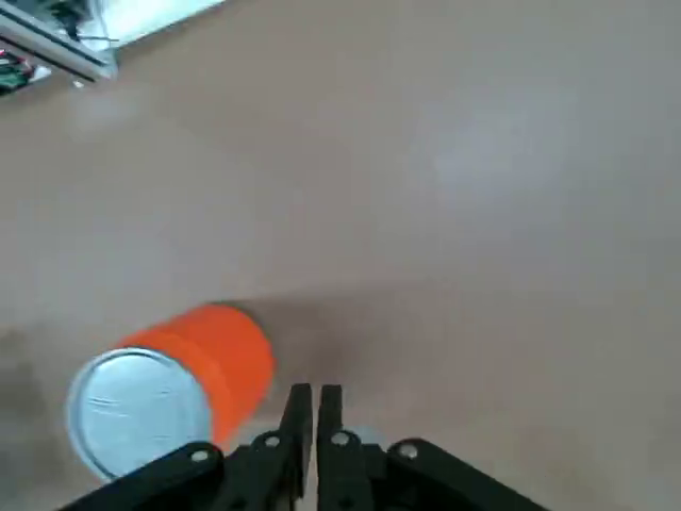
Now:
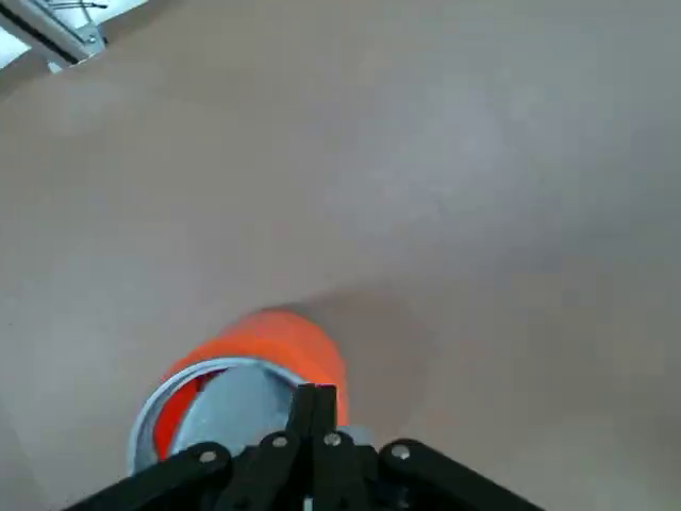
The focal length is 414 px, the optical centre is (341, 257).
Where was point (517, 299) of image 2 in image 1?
[431, 330]
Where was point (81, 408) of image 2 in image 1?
[76, 353]
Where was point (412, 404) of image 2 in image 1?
hidden
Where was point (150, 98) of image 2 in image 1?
[147, 115]
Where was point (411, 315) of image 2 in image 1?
[336, 328]
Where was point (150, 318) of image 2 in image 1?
[131, 294]
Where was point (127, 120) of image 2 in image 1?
[128, 132]
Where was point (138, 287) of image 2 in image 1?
[125, 268]
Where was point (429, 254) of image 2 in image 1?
[358, 279]
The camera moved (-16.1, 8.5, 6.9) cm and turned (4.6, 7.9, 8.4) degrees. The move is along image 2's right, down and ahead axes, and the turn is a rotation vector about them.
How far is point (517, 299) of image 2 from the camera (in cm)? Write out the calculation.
Same point in image 1: (431, 330)
Lens distortion: small
Corrected for the turn = (431, 330) rotated by (-4.6, -7.9, -8.4) degrees = (386, 353)
Shift in x = 386 - 517 = -131 px
Pixels from centre = 386 - 341 = 45 px
Depth = (focal length * move right - pixels from centre * move ahead) / shift = (414 * (-16.1) - 45 * 6.9) / (-131) = (-6665.4 - 310.5) / (-131) = -6975.9 / (-131) = 53.3 cm
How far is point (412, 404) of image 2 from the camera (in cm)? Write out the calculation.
Same point in image 1: hidden, so can't triangulate
Depth by eye: about 52.7 cm
